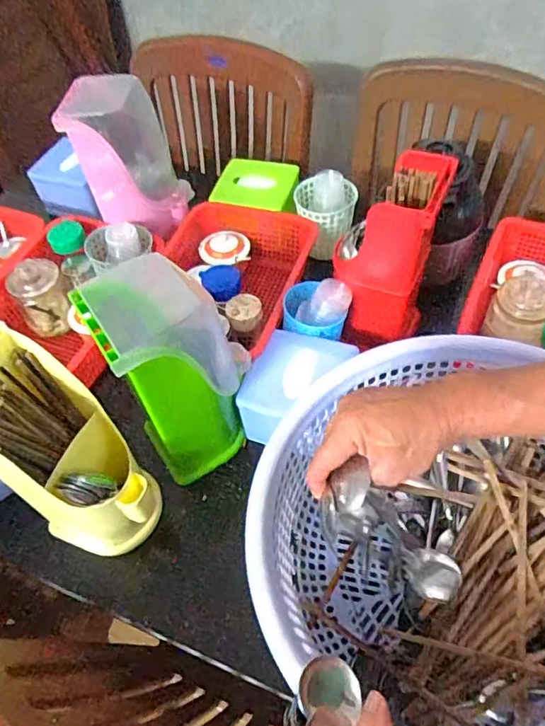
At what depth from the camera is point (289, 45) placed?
1.73 m

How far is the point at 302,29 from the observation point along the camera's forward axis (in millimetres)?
1657

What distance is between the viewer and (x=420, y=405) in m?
0.43

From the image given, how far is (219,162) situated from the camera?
1140 mm

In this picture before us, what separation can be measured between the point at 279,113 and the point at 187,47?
196 mm

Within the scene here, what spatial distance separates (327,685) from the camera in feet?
1.28

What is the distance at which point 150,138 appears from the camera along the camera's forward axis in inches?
32.13

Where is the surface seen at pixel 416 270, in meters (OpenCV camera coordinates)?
(0.174, -0.111, 0.659)

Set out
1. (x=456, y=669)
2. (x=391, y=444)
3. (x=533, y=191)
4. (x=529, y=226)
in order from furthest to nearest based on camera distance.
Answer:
(x=533, y=191), (x=529, y=226), (x=456, y=669), (x=391, y=444)

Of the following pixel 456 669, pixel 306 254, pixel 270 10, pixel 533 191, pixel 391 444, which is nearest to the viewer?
pixel 391 444

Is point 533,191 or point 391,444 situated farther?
point 533,191

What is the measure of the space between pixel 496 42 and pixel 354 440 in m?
1.40

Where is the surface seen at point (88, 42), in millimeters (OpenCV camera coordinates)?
(-461, -806, 1371)

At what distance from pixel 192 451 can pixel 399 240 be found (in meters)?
0.36

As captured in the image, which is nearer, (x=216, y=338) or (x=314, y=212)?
(x=216, y=338)

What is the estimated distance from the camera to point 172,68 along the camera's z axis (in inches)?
39.80

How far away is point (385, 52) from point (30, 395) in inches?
63.74

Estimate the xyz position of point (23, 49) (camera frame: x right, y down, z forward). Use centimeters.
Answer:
(-56.6, -71.0, 123.8)

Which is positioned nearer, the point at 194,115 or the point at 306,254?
the point at 306,254

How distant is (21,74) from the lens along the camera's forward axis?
4.097 ft

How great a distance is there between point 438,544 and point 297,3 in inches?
62.34

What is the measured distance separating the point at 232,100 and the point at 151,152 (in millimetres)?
294

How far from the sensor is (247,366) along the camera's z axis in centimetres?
67.5
